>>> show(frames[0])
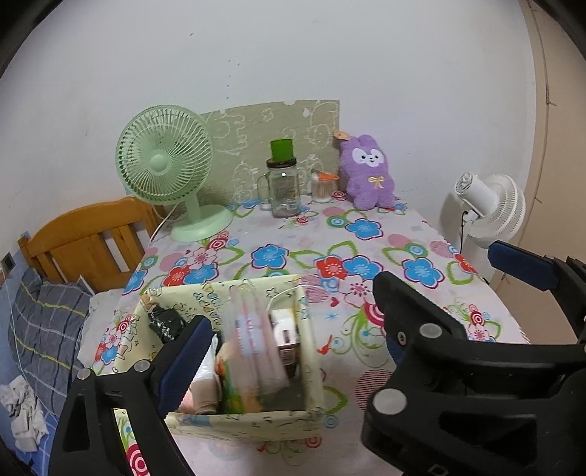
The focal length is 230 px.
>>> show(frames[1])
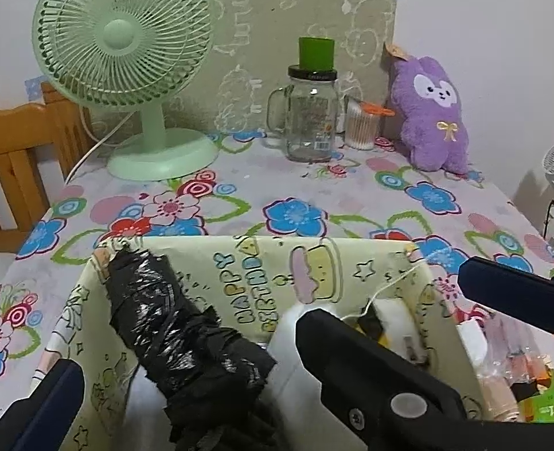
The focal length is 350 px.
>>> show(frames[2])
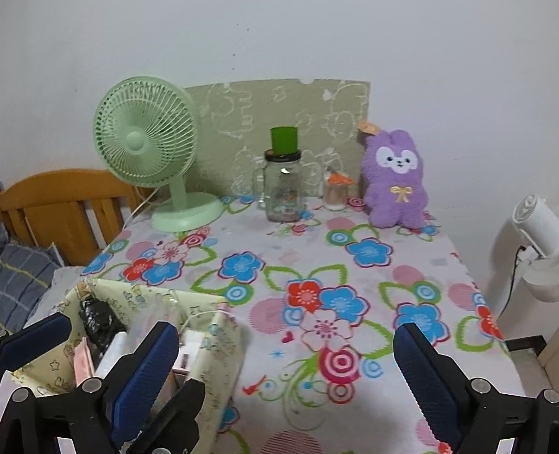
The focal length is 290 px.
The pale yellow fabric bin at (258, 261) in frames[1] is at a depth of 206 mm.
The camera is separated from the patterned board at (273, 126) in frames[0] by 591 mm.
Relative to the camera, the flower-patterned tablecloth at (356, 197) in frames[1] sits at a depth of 454 mm.
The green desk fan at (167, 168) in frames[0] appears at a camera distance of 386 mm.
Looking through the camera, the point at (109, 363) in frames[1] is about 175 mm away.
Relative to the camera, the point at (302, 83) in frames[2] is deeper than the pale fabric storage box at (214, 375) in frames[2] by 366 mm.
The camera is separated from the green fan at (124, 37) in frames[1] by 317 mm.
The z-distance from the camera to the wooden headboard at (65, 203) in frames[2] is 762 mm.
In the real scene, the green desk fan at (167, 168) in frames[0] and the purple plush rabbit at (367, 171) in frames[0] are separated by 467 mm, point to point.
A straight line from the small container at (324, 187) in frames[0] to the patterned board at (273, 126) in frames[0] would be 222 mm long.
